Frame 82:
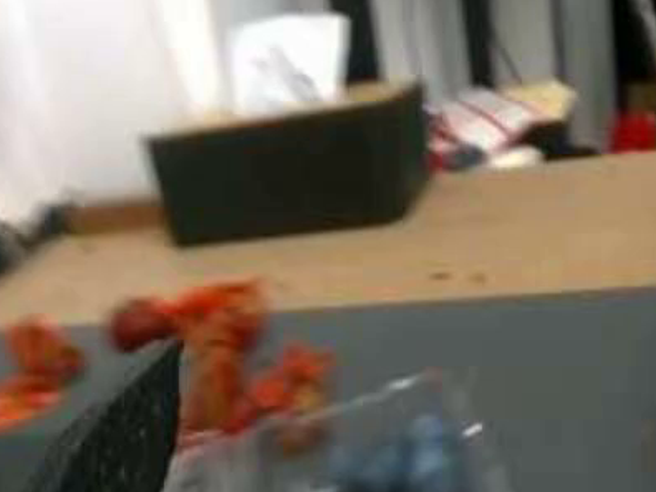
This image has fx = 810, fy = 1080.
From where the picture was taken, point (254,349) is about 0.518 m away.
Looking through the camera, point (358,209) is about 0.664 m away.
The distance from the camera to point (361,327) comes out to 0.507 m.
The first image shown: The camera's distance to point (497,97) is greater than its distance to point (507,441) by 0.935 m.
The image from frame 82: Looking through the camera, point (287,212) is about 0.689 m away.
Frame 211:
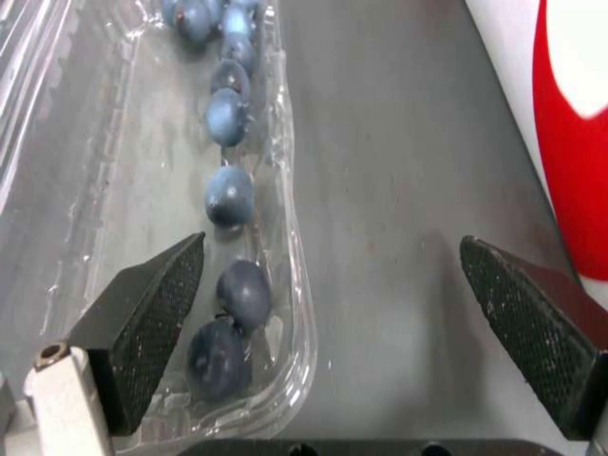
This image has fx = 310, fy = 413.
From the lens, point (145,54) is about 0.189 m away.
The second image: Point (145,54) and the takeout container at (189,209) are 0.096 m apart.
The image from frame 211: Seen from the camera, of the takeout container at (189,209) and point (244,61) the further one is point (244,61).
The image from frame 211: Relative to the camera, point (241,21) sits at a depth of 0.177 m.
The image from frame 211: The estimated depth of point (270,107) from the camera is 0.172 m.
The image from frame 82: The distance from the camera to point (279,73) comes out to 0.717 m.
